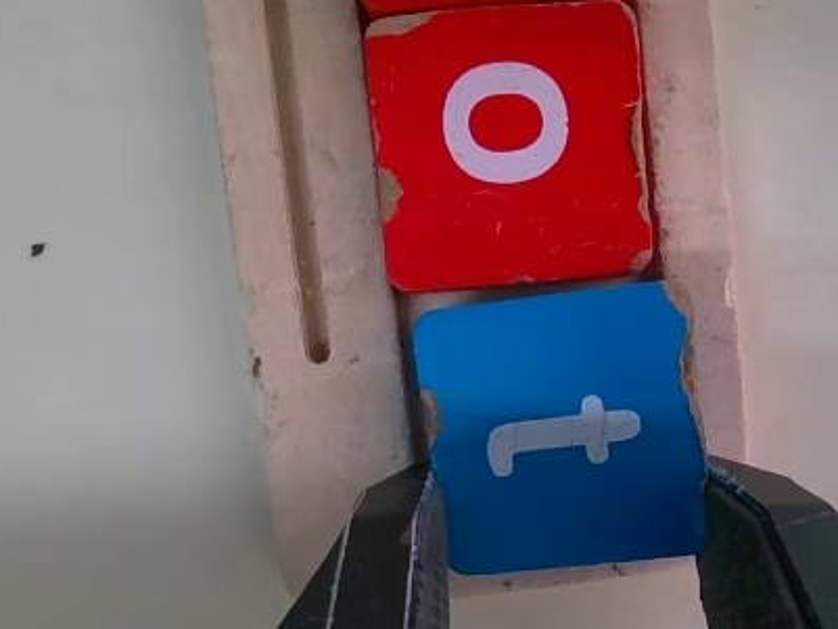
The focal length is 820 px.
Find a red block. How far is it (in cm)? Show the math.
Position in the image: (506, 109)
Endpoints: (498, 9), (521, 280)
Size in pixels = sqrt((521 - 498)^2 + (280 - 9)^2) = 272 px
Real size: about 3.1 cm
Distance from the camera = focal length * real size / size in pixels = 820 * 3.1 / 272 = 9.3 cm
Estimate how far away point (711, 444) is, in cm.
10.1
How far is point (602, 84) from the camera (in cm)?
9.3
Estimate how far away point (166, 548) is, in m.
0.10
